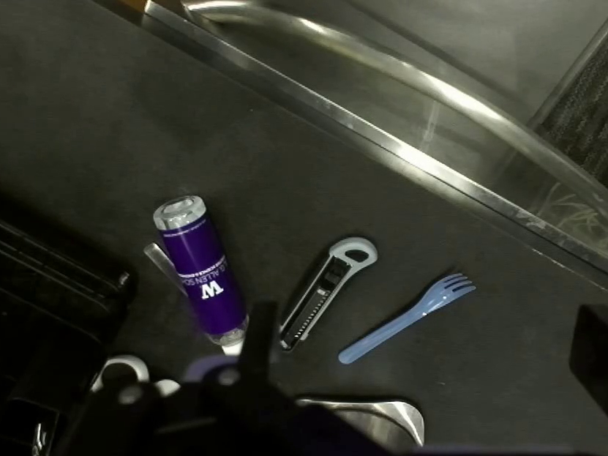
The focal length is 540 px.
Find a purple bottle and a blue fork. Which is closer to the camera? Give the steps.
Purple bottle: pixel (200, 275), depth ≈ 53.6 cm
Blue fork: pixel (405, 320), depth ≈ 60.9 cm
Depths: 53.6 < 60.9
Answer: purple bottle
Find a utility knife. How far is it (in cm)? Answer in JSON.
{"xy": [325, 293], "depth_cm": 58.4}
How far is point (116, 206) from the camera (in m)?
0.58
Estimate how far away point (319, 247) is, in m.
0.58
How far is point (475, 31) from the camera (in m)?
0.79
